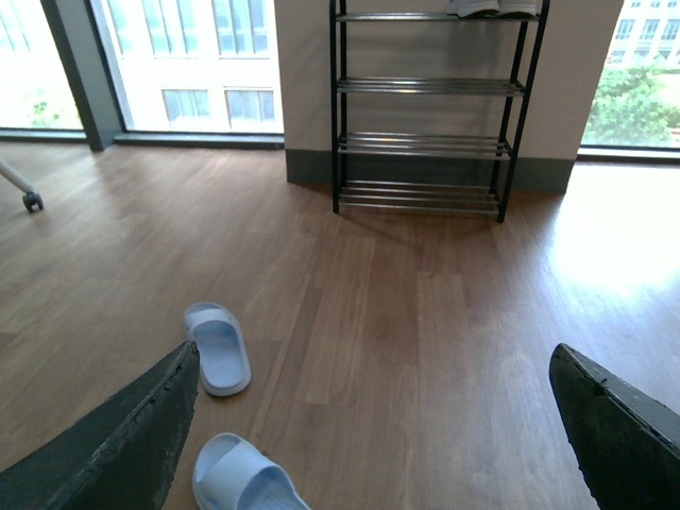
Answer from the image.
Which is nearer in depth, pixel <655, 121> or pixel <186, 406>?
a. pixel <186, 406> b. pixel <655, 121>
a
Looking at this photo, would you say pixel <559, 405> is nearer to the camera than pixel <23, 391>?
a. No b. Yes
b
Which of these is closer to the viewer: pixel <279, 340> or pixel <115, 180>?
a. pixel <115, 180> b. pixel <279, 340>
b
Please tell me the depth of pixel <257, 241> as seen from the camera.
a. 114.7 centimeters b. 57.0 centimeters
a
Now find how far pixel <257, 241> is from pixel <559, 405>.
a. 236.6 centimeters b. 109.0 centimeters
b
